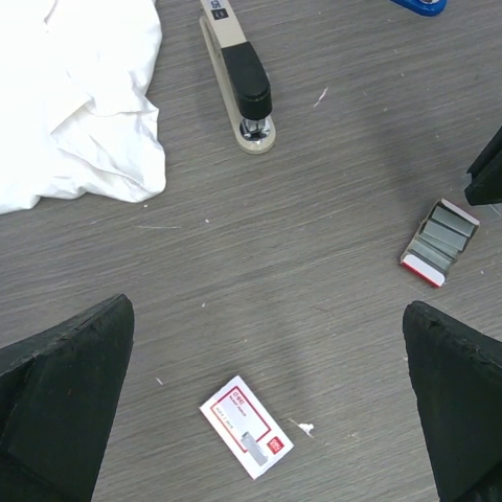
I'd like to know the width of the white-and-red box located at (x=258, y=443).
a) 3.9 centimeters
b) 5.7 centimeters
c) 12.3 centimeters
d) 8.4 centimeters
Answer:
a
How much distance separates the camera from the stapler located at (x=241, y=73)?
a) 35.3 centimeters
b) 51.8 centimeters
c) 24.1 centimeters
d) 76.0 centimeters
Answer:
a
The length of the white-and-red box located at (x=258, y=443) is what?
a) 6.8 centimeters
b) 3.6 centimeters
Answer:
a
